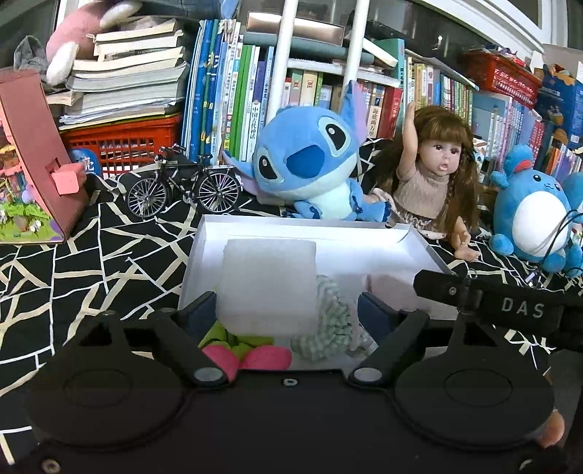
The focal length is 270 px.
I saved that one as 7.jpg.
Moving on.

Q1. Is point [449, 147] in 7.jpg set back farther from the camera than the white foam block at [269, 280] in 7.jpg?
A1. yes

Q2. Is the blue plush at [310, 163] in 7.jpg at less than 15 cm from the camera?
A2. no

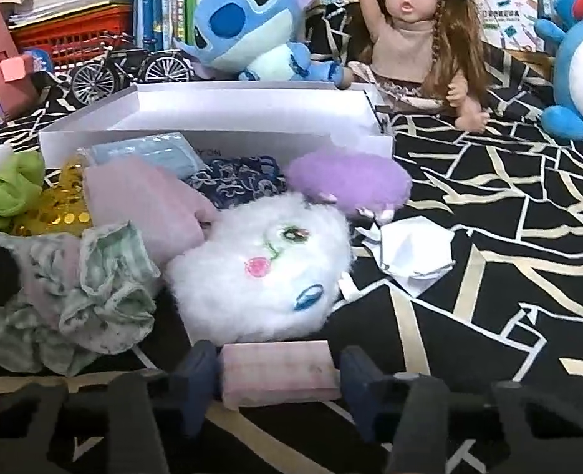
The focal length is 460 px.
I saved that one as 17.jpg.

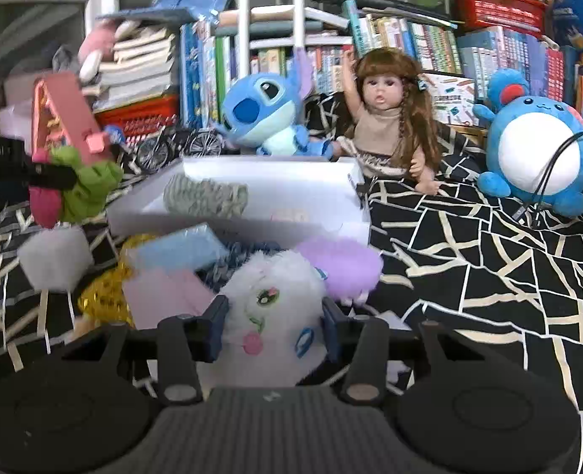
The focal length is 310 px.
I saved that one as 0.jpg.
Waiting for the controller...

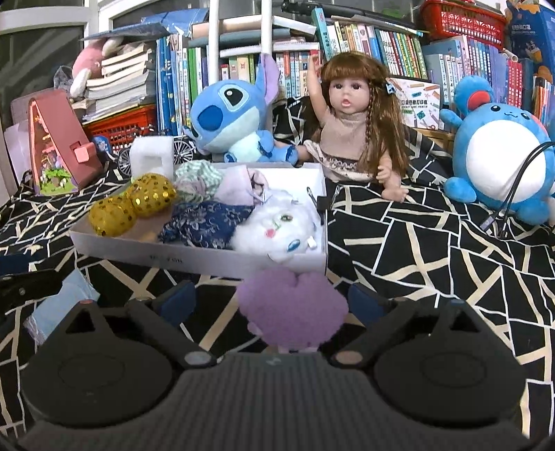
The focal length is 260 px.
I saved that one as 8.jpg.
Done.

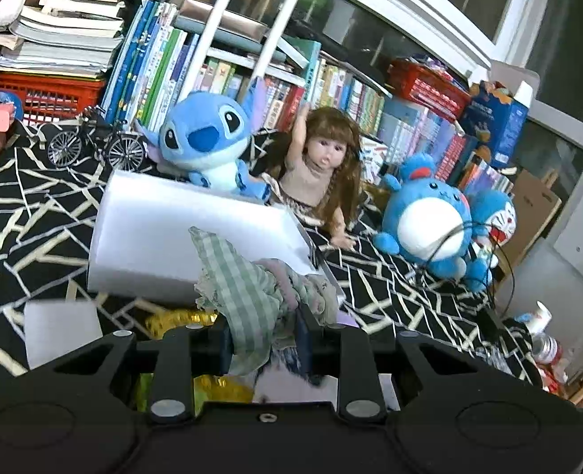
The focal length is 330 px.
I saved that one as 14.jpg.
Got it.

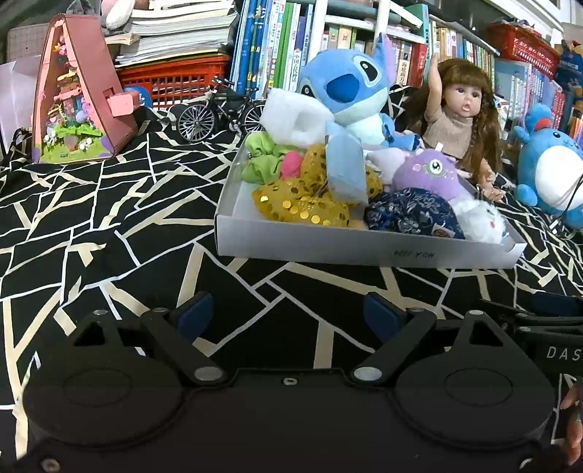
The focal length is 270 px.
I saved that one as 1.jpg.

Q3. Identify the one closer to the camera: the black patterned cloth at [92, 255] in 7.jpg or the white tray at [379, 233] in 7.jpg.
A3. black patterned cloth

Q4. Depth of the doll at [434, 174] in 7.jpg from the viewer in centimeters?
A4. 36.9

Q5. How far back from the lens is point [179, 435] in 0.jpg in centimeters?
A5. 4.3

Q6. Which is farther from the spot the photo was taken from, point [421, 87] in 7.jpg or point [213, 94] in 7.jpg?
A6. point [421, 87] in 7.jpg

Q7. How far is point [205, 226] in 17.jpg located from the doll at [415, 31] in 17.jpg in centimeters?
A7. 42.3

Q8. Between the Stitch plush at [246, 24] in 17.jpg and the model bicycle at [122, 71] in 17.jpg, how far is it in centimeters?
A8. 21.2

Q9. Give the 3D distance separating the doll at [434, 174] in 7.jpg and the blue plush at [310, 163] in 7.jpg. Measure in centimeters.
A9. 20.5

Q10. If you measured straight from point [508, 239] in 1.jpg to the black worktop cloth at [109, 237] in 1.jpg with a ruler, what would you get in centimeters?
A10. 37.1

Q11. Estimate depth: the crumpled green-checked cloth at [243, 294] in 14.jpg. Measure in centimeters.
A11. 13.6

